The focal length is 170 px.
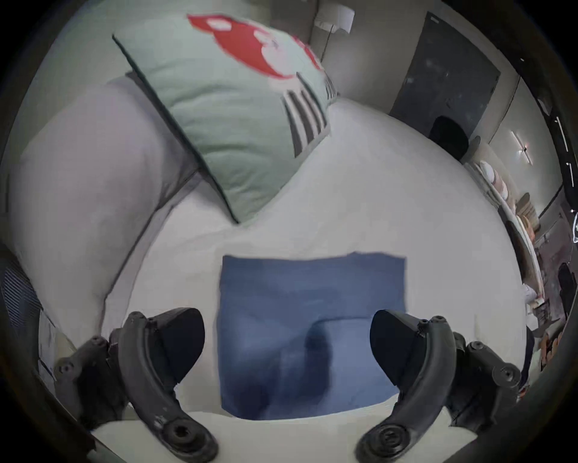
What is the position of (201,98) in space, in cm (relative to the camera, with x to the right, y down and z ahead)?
(-10.7, -16.1, 14.8)

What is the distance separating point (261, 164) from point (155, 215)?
0.182m

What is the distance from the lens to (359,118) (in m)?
0.620

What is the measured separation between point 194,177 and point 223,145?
110 millimetres

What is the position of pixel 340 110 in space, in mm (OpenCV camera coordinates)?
(233, -552, 633)

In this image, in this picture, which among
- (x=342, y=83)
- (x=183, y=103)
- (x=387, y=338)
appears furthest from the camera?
(x=342, y=83)

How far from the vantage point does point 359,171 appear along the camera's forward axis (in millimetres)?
354

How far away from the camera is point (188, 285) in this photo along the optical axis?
0.177m

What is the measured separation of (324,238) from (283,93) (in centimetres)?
24.9

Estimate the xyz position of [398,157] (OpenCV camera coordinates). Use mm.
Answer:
(359, -242, 455)

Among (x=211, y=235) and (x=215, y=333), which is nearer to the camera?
(x=215, y=333)

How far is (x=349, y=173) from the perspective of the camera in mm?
343

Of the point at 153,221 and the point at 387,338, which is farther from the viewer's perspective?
the point at 153,221

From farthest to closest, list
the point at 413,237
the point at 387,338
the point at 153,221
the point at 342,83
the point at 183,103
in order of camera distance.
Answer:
the point at 342,83 > the point at 413,237 > the point at 153,221 > the point at 183,103 > the point at 387,338

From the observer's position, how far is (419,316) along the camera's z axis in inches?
7.49

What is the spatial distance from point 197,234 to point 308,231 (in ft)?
0.518

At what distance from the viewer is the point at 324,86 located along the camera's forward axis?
542 mm

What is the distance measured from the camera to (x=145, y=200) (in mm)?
190

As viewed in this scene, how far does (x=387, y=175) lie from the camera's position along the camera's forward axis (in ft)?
1.219

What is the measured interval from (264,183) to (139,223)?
0.653ft

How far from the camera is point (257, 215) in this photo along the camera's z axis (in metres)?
0.246

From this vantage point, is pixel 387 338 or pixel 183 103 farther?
pixel 183 103

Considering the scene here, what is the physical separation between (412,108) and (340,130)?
2470 mm
